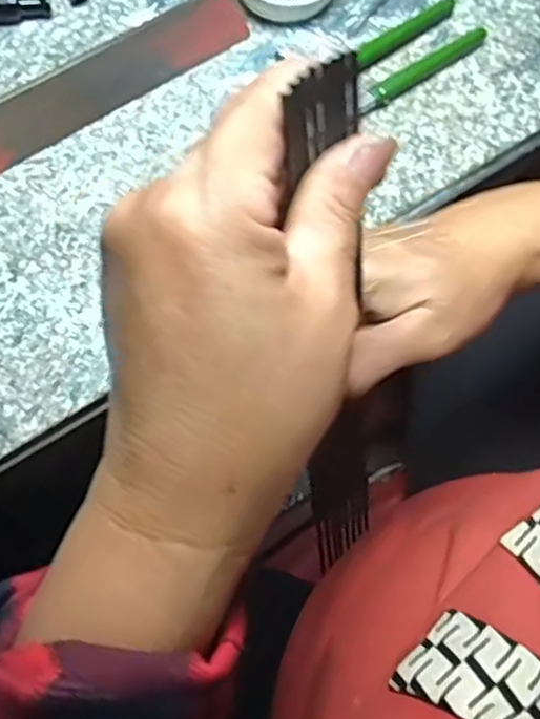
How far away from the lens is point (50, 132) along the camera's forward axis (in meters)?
0.408

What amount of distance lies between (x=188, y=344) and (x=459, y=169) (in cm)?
32.1

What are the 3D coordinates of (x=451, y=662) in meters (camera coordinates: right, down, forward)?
(0.067, 0.111, 0.273)

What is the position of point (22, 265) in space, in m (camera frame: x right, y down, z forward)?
(-0.140, -0.054, 0.386)

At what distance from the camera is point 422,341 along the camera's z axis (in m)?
0.286

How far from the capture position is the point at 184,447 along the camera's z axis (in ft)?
0.542

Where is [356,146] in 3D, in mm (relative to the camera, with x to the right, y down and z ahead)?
(24, -60, 191)

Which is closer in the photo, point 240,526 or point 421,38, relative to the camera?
point 240,526

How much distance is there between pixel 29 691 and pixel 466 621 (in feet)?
0.587

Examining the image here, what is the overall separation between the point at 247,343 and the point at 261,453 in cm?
2.7

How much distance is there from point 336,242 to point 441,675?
0.173m

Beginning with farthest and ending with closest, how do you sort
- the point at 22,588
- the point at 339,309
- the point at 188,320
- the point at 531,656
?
the point at 531,656
the point at 22,588
the point at 339,309
the point at 188,320

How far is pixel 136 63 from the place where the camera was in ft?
1.366

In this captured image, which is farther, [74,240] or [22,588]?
[74,240]

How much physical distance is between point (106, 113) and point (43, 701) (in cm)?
34.6

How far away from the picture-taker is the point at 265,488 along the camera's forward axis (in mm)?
171

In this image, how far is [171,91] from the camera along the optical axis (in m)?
0.430

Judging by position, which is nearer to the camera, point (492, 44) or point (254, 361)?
point (254, 361)

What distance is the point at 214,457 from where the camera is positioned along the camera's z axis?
165 millimetres

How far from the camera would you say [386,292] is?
28.8cm

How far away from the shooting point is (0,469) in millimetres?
353

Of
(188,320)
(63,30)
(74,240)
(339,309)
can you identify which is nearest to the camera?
(188,320)

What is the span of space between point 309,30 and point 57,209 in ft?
0.690
